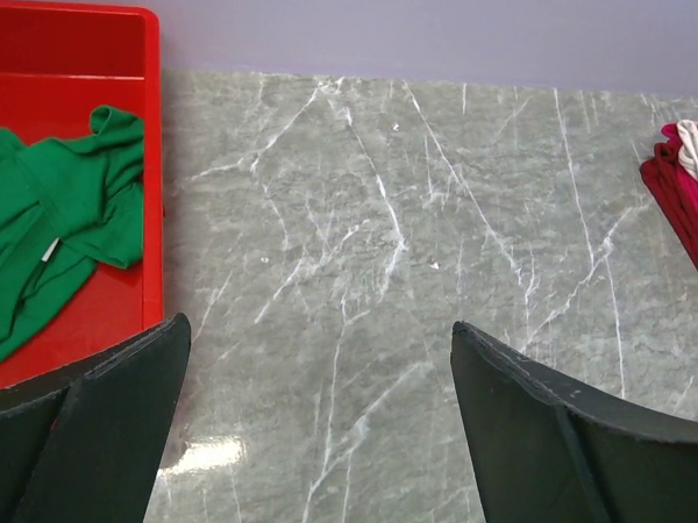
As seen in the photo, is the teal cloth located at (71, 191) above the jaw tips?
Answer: Yes.
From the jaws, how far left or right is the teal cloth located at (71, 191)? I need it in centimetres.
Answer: That's 23.7cm left.
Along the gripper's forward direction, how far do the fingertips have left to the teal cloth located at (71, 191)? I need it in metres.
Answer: Approx. 0.234m.
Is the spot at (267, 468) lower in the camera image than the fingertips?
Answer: Yes.
